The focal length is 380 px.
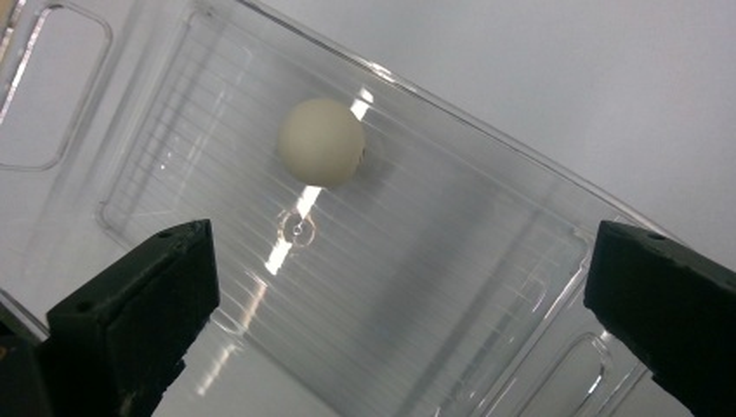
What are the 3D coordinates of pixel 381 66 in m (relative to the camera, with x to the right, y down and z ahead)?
(0.007, -0.073, 0.194)

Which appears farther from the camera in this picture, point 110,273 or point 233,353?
point 233,353

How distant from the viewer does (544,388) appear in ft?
0.60

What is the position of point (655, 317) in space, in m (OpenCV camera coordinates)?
(0.056, 0.021, 0.072)

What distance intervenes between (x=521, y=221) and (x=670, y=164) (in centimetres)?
6.6

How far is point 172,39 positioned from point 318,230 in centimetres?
14.7

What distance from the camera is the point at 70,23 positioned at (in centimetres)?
24.7

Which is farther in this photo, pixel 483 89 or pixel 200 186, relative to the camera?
pixel 200 186

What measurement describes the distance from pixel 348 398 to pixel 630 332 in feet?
0.54

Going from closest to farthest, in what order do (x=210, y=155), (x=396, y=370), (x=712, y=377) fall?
(x=712, y=377) < (x=396, y=370) < (x=210, y=155)

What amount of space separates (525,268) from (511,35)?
111mm

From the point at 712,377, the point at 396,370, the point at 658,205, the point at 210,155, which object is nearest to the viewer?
the point at 712,377

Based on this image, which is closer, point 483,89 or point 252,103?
point 483,89

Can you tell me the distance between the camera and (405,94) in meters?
0.19

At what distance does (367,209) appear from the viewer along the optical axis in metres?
0.20

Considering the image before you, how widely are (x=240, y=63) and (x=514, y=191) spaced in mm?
164

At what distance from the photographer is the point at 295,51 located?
0.21 metres

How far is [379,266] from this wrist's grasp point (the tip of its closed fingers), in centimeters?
8.7

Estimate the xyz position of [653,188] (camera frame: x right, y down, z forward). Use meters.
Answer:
(0.126, -0.009, 0.165)

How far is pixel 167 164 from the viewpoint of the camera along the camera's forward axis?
0.752 ft

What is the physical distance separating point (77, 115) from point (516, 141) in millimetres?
274

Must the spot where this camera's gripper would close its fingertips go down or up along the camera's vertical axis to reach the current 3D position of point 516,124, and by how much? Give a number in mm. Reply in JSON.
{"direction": "up", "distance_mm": 48}

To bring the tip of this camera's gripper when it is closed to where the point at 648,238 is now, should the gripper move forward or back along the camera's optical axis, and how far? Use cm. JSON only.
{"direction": "back", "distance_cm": 3.6}

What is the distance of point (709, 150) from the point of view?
0.16 meters

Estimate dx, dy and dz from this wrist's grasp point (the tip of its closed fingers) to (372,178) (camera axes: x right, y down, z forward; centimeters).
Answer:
(-0.7, -2.3, 8.3)

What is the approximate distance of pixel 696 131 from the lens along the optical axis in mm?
160

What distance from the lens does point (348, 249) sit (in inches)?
7.94
